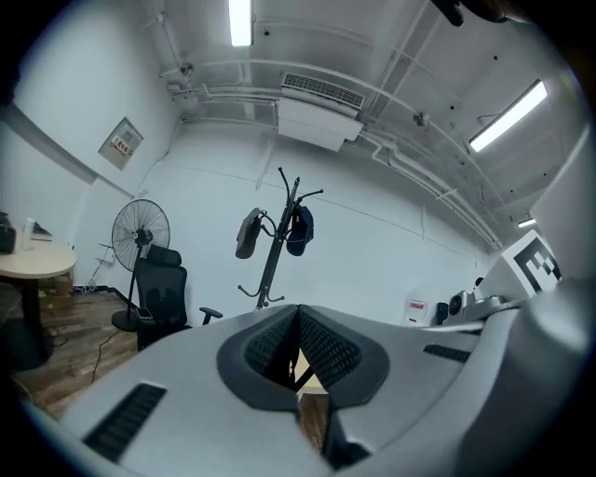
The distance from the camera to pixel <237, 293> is 1.46m.
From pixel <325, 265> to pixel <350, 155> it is 1.81m.
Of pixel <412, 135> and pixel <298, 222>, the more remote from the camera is pixel <412, 135>.
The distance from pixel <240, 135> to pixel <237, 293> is 2.30m.
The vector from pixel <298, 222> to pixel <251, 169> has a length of 1.44m.
